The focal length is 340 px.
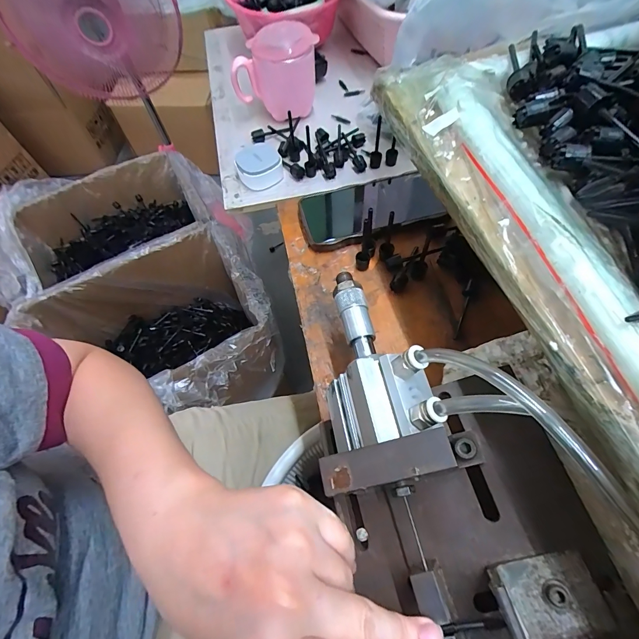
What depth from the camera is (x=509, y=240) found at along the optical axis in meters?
0.191

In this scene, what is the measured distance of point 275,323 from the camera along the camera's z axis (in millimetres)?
658

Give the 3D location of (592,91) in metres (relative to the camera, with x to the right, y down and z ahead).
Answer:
(0.165, -0.137, 0.206)

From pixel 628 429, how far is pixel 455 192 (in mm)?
155

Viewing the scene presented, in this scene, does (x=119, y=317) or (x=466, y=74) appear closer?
(x=466, y=74)

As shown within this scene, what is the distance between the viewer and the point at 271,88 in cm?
45.2

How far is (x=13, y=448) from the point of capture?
21.5 centimetres

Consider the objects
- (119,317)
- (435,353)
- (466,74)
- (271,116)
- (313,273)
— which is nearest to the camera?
(435,353)

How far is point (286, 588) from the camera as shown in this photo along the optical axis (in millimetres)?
134

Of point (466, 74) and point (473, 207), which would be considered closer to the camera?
point (473, 207)

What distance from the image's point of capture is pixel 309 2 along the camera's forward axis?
52.7cm

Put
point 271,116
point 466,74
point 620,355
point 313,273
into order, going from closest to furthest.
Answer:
point 620,355 < point 466,74 < point 313,273 < point 271,116

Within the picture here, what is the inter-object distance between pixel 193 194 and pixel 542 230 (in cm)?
85.1

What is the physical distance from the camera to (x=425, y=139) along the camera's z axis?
0.801 feet

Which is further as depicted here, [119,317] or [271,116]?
[119,317]

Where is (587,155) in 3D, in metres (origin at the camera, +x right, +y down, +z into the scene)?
(0.151, -0.092, 0.192)

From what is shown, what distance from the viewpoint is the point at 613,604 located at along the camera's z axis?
6.96 inches

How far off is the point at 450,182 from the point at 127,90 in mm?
947

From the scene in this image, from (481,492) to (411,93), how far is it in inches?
11.61

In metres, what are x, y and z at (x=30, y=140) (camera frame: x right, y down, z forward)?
(-1.286, -0.795, 1.520)

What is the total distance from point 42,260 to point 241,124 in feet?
2.602

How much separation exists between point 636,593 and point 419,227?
31.8cm

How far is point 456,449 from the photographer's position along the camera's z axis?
20.9 cm
